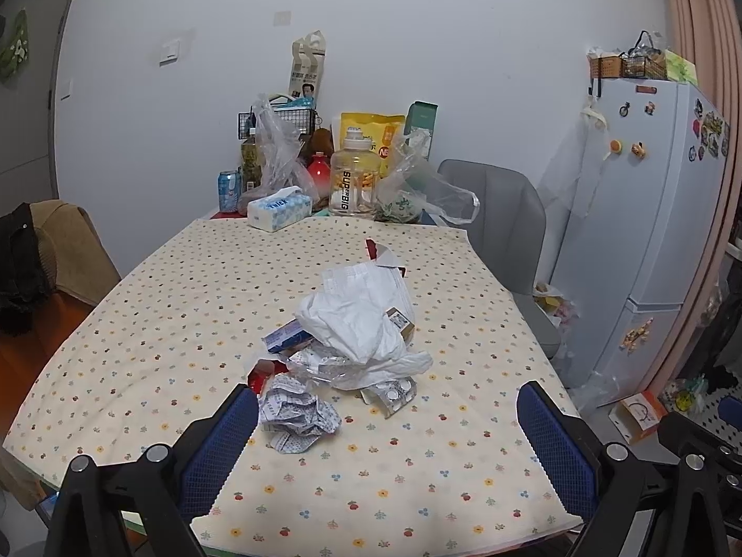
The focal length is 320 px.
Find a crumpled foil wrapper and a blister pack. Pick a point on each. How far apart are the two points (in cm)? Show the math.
Crumpled foil wrapper: pixel (297, 421), depth ≈ 22.4 cm
Blister pack: pixel (394, 395), depth ≈ 28.6 cm
Offset in the image plane ≈ 7.5 cm
Depth offset = 28.6 − 22.4 = 6.2 cm
Distance = √(offset in the image plane² + depth offset²) = √(7.5² + 6.2²) = 9.7 cm
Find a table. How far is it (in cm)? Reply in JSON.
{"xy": [438, 494], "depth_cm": 22.0}
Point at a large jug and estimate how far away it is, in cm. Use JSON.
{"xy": [355, 181], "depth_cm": 70.7}
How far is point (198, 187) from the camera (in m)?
1.11
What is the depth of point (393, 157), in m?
0.66
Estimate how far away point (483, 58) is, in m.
0.96
